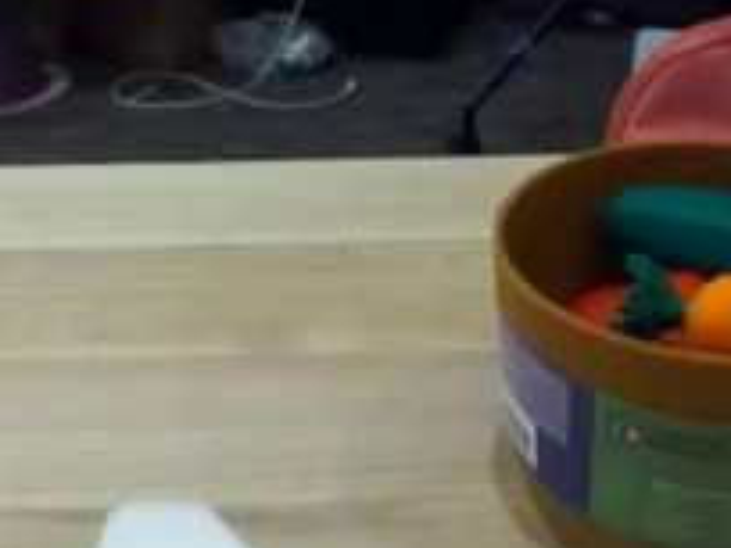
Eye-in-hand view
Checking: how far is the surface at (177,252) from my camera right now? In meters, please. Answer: Depth: 0.603 m.
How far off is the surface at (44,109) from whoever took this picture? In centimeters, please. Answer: 303.7 cm.
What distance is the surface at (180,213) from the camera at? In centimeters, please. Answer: Close to 63.8 cm.
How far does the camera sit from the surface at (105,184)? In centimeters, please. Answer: The surface at (105,184) sits about 66.9 cm away.
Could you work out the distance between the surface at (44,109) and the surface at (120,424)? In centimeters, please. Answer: About 265.7 cm.
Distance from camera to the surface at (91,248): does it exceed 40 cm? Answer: yes
